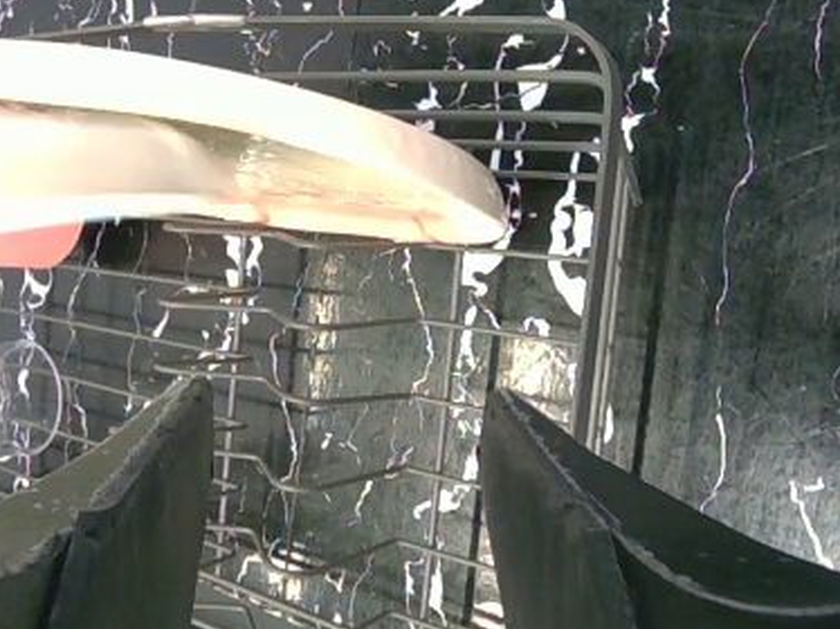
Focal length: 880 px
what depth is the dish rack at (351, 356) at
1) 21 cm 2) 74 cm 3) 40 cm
3
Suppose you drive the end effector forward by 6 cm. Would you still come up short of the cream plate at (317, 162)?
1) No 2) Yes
2
